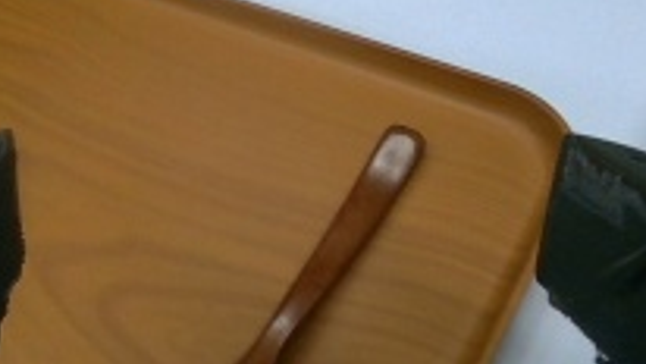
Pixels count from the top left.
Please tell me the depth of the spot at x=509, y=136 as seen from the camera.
0.262 m.
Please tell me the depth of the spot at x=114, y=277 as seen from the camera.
0.239 m.
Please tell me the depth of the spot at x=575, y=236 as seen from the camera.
0.092 m.
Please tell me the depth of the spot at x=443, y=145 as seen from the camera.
0.262 m.
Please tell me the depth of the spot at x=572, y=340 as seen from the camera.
0.221 m.
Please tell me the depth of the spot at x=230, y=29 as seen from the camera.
0.308 m.
